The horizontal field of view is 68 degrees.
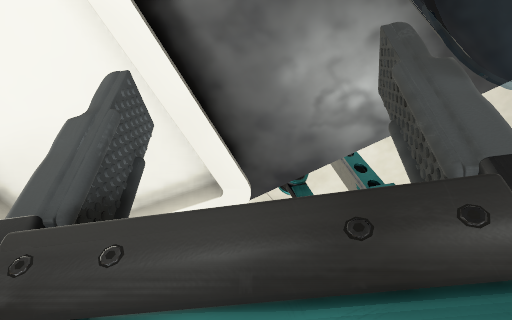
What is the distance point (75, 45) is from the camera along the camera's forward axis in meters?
0.266

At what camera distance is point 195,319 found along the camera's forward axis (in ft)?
0.180

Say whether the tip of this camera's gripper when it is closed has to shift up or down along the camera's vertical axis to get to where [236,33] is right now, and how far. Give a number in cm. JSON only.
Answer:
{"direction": "up", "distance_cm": 5.7}

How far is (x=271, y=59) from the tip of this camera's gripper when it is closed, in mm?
135

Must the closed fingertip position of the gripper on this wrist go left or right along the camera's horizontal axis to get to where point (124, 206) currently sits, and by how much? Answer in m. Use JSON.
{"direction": "left", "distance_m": 0.043}

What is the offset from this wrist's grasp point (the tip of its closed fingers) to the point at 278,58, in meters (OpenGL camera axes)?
(0.016, 0.043, -0.127)

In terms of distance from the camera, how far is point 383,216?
2.46 inches

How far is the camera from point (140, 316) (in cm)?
5.8

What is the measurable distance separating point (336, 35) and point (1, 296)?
250 mm

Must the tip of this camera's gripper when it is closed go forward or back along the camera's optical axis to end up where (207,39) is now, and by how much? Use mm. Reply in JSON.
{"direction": "forward", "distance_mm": 118}

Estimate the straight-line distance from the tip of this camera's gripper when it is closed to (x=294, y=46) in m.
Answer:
0.133

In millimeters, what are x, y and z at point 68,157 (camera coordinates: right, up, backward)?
(-54, 1, -109)

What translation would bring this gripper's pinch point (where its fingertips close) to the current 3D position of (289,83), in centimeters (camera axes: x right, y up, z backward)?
(2.6, 2.7, -14.0)

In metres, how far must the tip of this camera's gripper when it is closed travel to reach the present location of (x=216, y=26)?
0.131

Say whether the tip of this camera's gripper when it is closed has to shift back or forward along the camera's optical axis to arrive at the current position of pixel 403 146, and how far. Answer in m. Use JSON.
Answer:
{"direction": "back", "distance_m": 0.030}

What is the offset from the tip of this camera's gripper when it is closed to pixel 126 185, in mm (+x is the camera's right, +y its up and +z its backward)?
(-45, -41, 20)

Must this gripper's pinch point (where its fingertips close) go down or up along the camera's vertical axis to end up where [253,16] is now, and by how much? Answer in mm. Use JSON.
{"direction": "up", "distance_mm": 66}

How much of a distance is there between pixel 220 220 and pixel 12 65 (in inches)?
11.11

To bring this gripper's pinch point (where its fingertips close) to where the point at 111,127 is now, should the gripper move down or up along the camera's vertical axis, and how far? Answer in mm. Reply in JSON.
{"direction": "down", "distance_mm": 21}

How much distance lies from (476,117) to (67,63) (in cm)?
27.3
